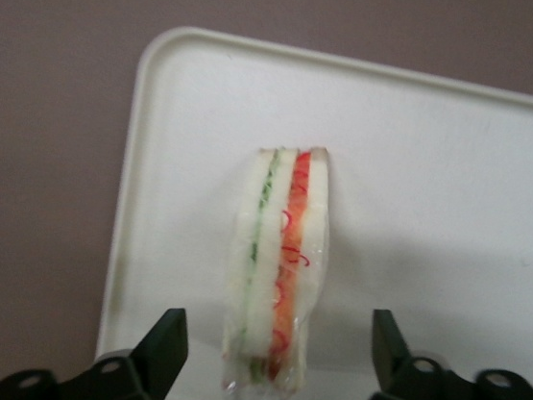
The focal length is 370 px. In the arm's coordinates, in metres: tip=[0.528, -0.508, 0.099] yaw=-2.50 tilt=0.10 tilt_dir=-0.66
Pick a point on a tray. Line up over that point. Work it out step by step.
Tray: pixel (461, 206)
Where the gripper would land: (283, 313)
Error right in the image ≈ 0.113 m
Error up in the image ≈ 0.041 m
Image right, in the arm's axes = (cos(yaw), sin(yaw)) = (cos(-2.50), sin(-2.50)) = (-0.801, -0.598)
Image up, in the arm's axes = (-sin(yaw), cos(yaw)) = (0.598, -0.801)
Move = error right · image right + error up · image up = 0.113 · (-0.801, -0.598) + 0.041 · (0.598, -0.801) = (-0.066, -0.100) m
Target = tip + move = (0.528, -0.508) + (-0.066, -0.100) = (0.462, -0.608) m
Distance to move = √((-0.066)² + (-0.100)²) = 0.120 m
Lined up to begin with (within 0.02 m)? 0.120 ≥ 0.02, so no
